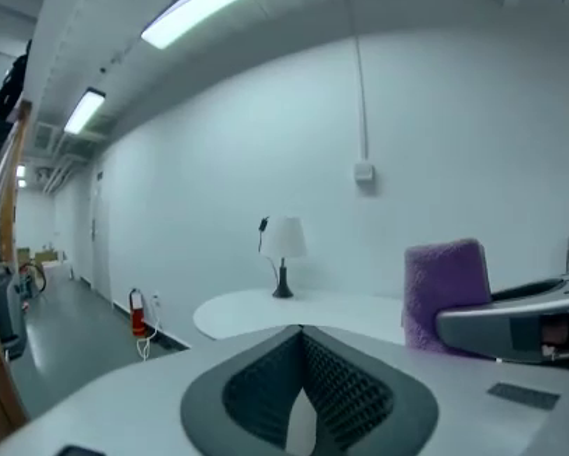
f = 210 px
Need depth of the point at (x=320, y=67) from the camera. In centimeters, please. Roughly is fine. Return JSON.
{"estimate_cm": 100}
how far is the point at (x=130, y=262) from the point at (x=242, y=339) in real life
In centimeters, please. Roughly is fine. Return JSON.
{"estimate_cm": 251}
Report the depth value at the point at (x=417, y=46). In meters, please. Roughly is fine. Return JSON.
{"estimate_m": 0.75}
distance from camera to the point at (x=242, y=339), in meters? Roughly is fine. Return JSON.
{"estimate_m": 0.10}
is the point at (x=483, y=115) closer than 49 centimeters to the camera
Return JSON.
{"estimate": false}
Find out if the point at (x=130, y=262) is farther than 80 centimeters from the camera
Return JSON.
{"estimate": true}
